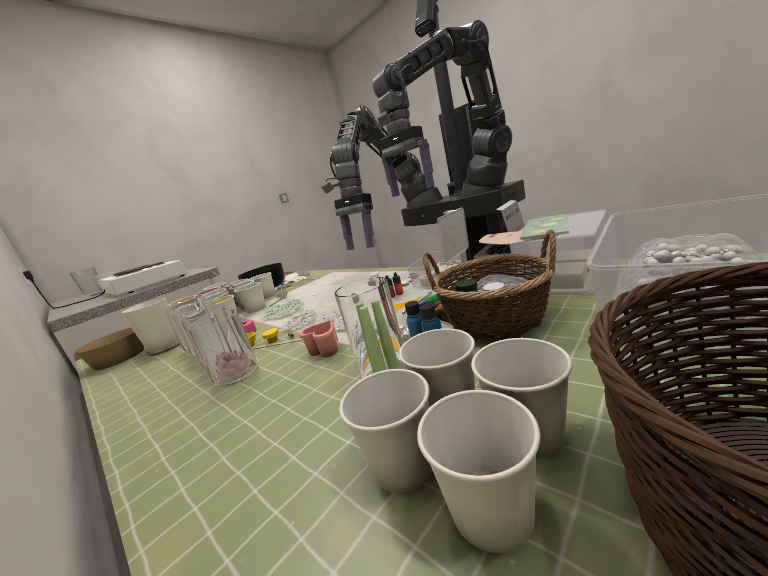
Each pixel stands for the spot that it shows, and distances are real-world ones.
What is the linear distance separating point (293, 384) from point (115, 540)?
315 millimetres

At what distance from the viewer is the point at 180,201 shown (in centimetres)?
243.6

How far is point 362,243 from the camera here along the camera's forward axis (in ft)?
12.628

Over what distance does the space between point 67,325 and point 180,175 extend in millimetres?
1743

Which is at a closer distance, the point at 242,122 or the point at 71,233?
the point at 71,233

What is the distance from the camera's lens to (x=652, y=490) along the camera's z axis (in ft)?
0.529

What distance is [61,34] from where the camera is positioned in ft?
6.412

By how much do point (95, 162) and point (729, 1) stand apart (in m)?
3.853

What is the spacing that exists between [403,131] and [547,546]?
81.3cm

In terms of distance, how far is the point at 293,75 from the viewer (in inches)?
123.10

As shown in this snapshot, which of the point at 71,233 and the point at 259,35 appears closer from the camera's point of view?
the point at 71,233

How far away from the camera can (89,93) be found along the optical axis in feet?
6.730

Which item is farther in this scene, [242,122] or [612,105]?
[242,122]

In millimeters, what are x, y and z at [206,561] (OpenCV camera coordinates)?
(-147, 227, 258)

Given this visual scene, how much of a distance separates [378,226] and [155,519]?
3727 millimetres

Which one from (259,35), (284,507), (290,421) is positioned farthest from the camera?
(259,35)

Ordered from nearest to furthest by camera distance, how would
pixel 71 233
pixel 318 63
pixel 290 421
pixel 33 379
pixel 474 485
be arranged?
1. pixel 474 485
2. pixel 290 421
3. pixel 33 379
4. pixel 71 233
5. pixel 318 63

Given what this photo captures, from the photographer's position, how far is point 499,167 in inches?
43.42

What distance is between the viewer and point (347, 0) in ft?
8.705

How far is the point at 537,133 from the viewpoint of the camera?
243.8 centimetres

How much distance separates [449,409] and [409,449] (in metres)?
0.047

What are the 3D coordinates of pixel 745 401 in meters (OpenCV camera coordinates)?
(0.290, 0.091, 0.250)

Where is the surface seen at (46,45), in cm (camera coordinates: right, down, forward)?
(-207.2, -148.9, 190.9)
